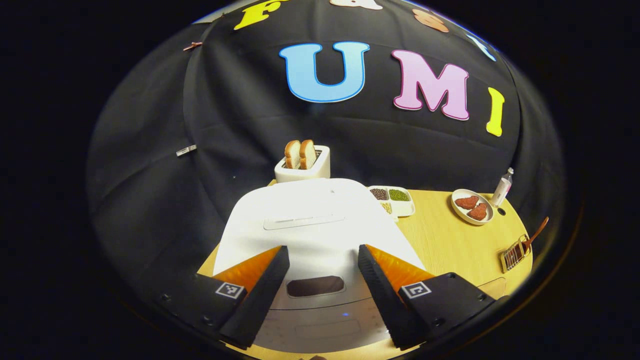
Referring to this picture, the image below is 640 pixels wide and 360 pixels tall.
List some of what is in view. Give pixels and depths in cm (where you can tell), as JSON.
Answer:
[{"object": "white rice cooker", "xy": [310, 225], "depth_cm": 21.5}, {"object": "dark button panel", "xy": [315, 286]}, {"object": "toaster", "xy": [304, 175], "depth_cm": 40.8}]

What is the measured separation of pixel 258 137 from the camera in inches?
24.00

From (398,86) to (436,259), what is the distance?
24.31 inches

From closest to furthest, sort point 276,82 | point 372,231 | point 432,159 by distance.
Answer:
1. point 372,231
2. point 276,82
3. point 432,159

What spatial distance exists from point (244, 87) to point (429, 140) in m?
0.773

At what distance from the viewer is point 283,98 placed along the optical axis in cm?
51.5

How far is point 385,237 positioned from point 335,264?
0.244 feet

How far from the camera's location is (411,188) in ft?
2.054

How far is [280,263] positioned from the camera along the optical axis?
0.128 meters

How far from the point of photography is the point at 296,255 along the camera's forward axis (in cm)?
17.1

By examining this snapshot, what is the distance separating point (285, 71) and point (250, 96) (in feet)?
0.585

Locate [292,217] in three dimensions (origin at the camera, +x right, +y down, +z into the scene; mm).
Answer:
(-41, 58, 232)

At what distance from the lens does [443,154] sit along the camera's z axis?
50.4 cm

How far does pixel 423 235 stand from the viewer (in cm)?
35.3

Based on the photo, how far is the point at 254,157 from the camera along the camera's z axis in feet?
2.195

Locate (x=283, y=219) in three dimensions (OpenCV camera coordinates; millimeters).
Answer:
(-54, 62, 227)

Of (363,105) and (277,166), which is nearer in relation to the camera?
(277,166)

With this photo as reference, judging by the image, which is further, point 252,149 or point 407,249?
point 252,149
